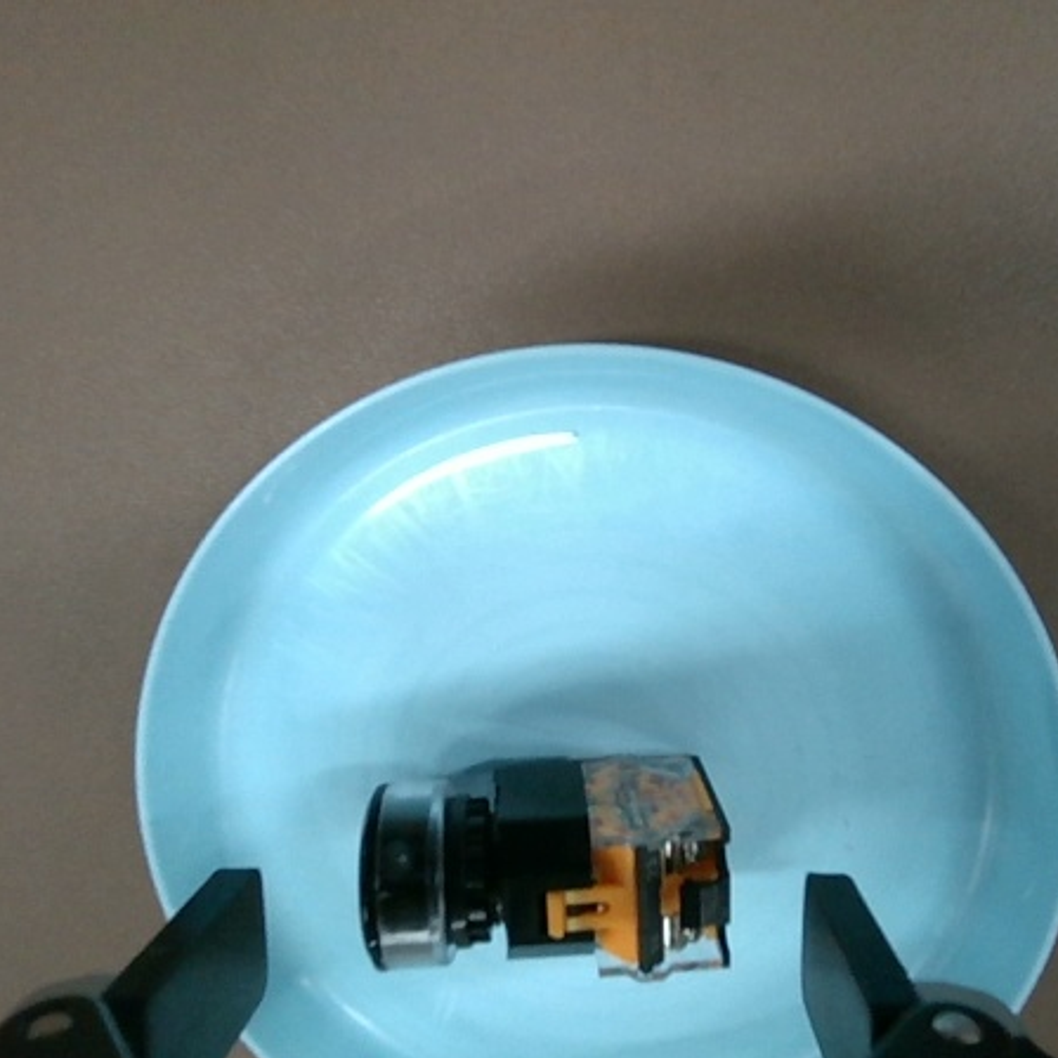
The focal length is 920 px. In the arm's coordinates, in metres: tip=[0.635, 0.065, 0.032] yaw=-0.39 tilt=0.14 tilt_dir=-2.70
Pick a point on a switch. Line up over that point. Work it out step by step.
Switch: pixel (546, 860)
Going straight down, the gripper lands at: (533, 922)
Error right in the picture ≈ 0.003 m
Error up in the picture ≈ 0.012 m
Picture right, in the arm's axes = (cos(yaw), sin(yaw)) = (cos(-0.39), sin(-0.39)) = (0.925, -0.380)
Picture up, in the arm's axes = (-sin(yaw), cos(yaw)) = (0.380, 0.925)
Move = error right · picture right + error up · picture up = 0.003 · (0.925, -0.380) + 0.012 · (0.380, 0.925) = (0.007, 0.010) m
Goal = tip + move = (0.635, 0.065) + (0.007, 0.010) = (0.642, 0.075) m
Length of the move = √(0.007² + 0.010²) = 0.012 m
Already lined up (within 0.02 m)? 0.012 < 0.02, so yes
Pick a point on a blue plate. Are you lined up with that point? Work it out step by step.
Blue plate: pixel (537, 541)
Going straight down, the gripper lands at: (533, 922)
Error right in the picture ≈ -0.002 m
Error up in the picture ≈ 0.065 m
Picture right, in the arm's axes = (cos(yaw), sin(yaw)) = (cos(-0.39), sin(-0.39)) = (0.925, -0.380)
Picture up, in the arm's axes = (-sin(yaw), cos(yaw)) = (0.380, 0.925)
Move = error right · picture right + error up · picture up = -0.002 · (0.925, -0.380) + 0.065 · (0.380, 0.925) = (0.023, 0.061) m
Goal = tip + move = (0.635, 0.065) + (0.023, 0.061) = (0.658, 0.126) m
Length of the move = √(0.023² + 0.061²) = 0.065 m
Lined up (within 0.02 m)? 0.065 ≥ 0.02, so no
